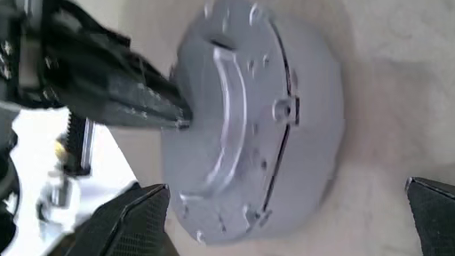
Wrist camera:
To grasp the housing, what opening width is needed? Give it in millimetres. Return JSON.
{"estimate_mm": 54}
